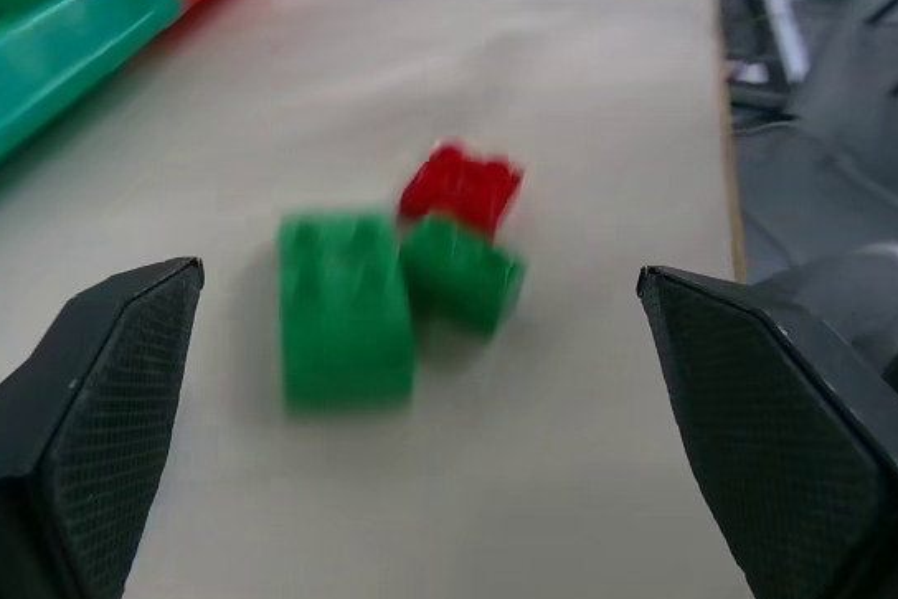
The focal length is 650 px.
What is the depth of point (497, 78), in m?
0.264
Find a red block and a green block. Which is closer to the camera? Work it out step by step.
Red block: pixel (466, 187), depth ≈ 19.8 cm
Green block: pixel (345, 302), depth ≈ 15.9 cm
Comparison: 15.9 < 19.8
Closer: green block
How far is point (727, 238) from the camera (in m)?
0.196
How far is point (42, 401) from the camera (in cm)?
6.2
